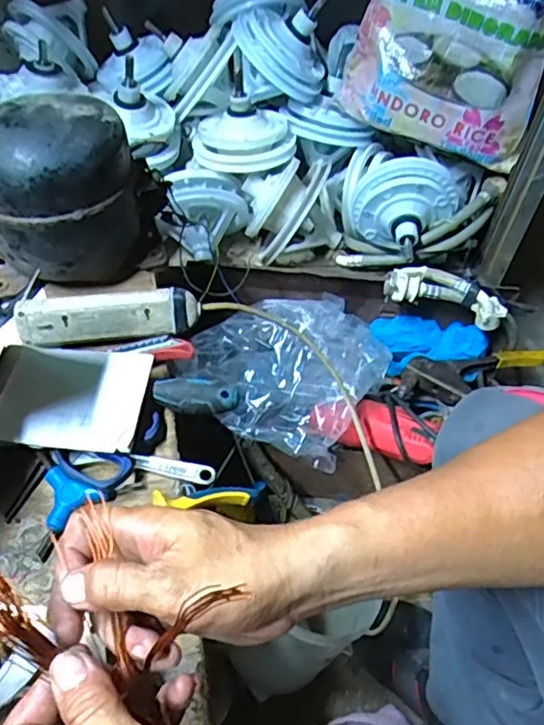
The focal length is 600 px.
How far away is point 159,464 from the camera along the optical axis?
21.42 inches

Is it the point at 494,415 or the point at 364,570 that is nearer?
the point at 364,570

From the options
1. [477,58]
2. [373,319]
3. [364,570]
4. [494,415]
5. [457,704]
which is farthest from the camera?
[373,319]

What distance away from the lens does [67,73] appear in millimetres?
917

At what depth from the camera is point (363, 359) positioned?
776 millimetres

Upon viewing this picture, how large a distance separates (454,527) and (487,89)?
632mm

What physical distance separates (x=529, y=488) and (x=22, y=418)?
0.42 metres

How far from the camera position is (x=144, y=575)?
0.29 m

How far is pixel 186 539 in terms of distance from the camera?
300 mm

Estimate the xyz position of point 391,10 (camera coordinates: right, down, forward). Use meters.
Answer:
(0.151, -0.445, 0.769)

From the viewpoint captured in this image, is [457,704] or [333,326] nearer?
[457,704]

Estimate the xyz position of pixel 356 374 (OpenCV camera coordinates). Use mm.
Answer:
(111, 16, 785)

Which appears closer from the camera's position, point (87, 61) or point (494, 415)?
point (494, 415)

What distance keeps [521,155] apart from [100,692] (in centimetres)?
79.5

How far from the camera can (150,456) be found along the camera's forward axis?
1.791 ft

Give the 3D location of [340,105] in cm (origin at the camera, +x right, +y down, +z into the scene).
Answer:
(9.7, -36.3, 85.6)

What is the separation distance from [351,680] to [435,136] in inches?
27.84

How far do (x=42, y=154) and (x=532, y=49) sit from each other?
580mm

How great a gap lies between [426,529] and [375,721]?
492mm

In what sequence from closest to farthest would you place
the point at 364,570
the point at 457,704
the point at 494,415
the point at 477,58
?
the point at 364,570 → the point at 494,415 → the point at 457,704 → the point at 477,58

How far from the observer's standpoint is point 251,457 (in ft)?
2.56

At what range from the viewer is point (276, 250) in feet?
2.85

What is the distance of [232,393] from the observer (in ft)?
1.84
